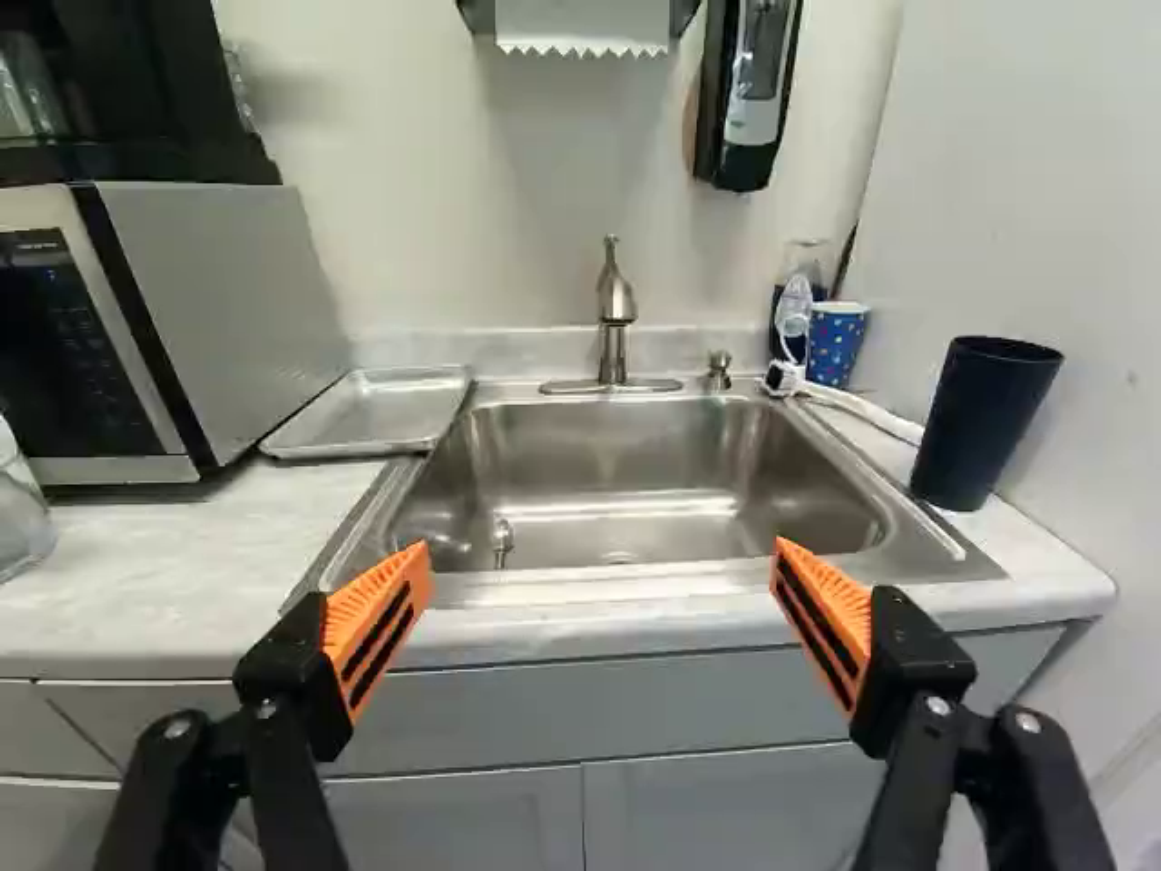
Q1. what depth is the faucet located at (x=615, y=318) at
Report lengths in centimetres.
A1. 69.8 cm or so.

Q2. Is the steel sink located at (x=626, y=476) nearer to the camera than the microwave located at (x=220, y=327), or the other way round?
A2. The microwave is closer to the camera.

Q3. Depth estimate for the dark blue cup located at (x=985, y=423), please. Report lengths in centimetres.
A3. About 41.3 cm.

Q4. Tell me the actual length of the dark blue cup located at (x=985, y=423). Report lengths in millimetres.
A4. around 184 mm

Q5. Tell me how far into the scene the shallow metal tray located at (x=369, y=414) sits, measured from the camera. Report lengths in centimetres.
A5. I'd say 69.2 cm.

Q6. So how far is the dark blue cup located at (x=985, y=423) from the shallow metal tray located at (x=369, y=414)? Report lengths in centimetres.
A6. They're about 79.1 cm apart.

